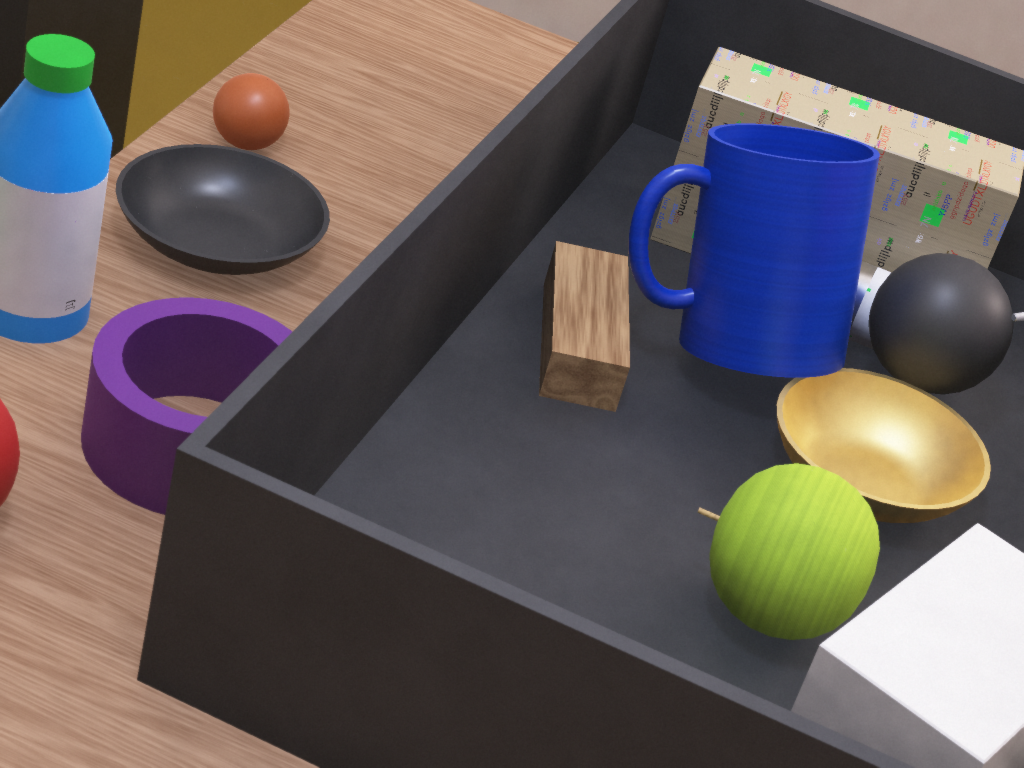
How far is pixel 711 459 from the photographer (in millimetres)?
1030

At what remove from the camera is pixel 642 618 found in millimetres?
922

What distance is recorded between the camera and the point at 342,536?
2.454ft

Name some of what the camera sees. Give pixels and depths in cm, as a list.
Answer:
- bowl [221,208]: 110.9 cm

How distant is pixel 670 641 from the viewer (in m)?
0.914

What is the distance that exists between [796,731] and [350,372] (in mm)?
288

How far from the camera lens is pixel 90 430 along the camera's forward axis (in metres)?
0.915

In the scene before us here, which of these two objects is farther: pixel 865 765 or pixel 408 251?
pixel 408 251

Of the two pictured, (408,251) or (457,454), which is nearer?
(408,251)

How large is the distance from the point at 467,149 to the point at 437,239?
0.279m

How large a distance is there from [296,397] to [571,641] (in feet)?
0.594

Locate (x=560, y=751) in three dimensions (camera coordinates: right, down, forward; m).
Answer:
(0.018, 0.135, 0.759)

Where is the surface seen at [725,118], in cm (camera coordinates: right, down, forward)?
(11.7, -14.5, 113.4)

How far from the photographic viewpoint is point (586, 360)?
3.366 ft

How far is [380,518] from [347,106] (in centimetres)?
37.9

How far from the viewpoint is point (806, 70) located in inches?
48.68

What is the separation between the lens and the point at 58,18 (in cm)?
225.1

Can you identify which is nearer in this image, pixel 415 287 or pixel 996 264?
pixel 415 287
